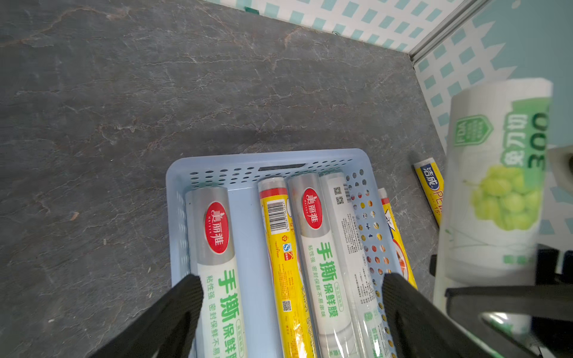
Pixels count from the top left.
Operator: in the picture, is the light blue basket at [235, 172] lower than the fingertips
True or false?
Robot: False.
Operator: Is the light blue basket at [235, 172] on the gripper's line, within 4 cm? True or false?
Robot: false
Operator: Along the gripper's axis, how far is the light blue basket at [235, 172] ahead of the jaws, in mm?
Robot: Projected onto the approach axis, the distance from the fingertips to the light blue basket at [235, 172] comes to 144 mm.
